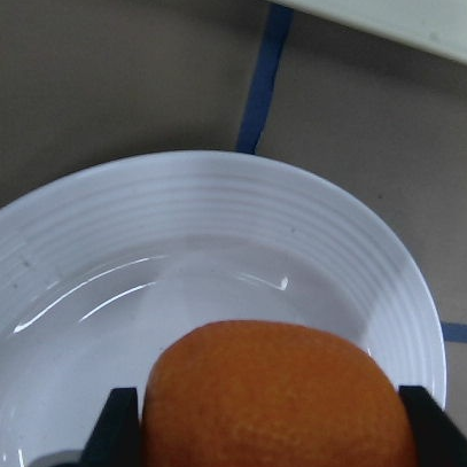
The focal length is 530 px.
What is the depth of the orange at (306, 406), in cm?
14.0
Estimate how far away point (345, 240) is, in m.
0.20
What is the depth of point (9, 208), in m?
0.15
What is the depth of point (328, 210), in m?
0.19
